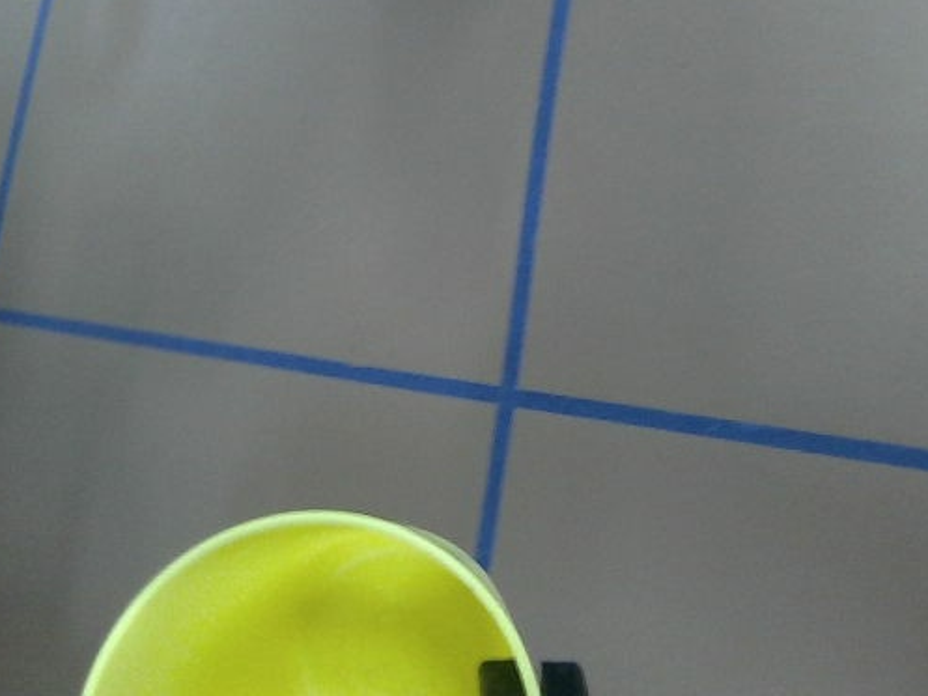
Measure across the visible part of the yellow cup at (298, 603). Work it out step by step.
True size ≈ 7.5 cm
Edge pixels: (131, 603), (503, 603)
Size in pixels = 503 − 131 = 372 px
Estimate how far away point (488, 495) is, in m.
0.468
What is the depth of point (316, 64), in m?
0.553
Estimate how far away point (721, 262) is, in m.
0.446
